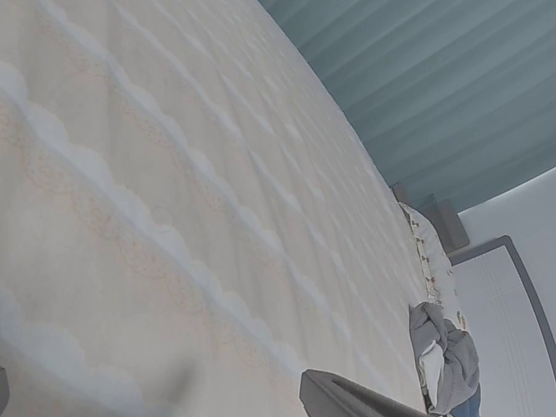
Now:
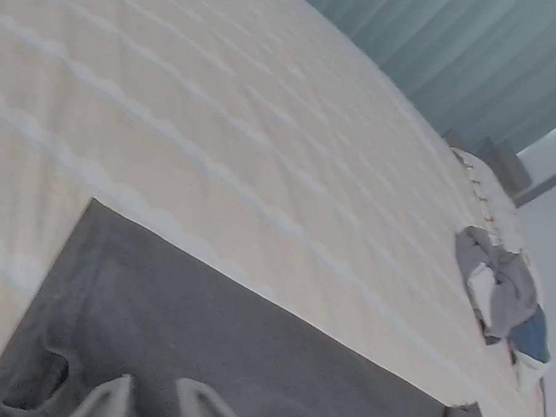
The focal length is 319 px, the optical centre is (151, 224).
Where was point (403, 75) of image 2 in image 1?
[363, 125]
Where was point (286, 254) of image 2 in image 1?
[292, 407]
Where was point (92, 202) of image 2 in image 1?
out of view
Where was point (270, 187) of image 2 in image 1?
[280, 313]
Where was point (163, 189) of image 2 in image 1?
[164, 358]
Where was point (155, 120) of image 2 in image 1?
[155, 226]
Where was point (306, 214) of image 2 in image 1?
[310, 341]
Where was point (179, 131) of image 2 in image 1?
[184, 242]
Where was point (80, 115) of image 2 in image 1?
[38, 226]
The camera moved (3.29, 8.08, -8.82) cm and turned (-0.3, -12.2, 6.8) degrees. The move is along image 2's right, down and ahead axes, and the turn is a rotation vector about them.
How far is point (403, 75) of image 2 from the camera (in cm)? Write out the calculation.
Same point in image 1: (363, 125)
Lens distortion: too large to triangulate
Depth by eye ~ 116.6 cm
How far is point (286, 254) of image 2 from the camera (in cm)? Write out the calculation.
Same point in image 1: (292, 407)
Lens distortion: too large to triangulate
Depth by eye ~ 24.4 cm
